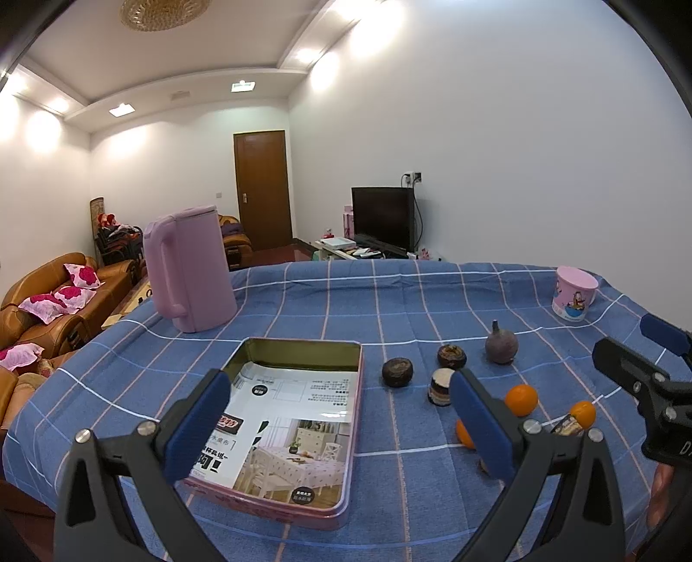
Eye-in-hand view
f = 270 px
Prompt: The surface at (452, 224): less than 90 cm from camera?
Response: No.

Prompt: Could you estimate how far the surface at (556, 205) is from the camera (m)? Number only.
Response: 0.830

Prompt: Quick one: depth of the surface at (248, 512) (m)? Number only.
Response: 0.144

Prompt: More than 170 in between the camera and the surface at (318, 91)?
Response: No.

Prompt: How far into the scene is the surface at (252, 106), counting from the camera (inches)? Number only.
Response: 136.0

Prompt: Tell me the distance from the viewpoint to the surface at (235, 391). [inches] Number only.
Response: 11.1

